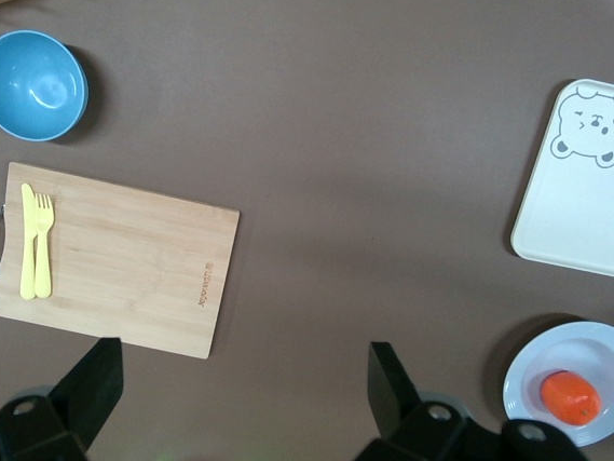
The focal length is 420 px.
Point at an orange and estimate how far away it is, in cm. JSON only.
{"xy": [569, 396], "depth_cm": 62.8}
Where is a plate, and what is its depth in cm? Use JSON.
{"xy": [578, 348], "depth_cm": 65.4}
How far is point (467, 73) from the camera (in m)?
0.578
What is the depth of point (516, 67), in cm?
57.8
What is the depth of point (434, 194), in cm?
61.2
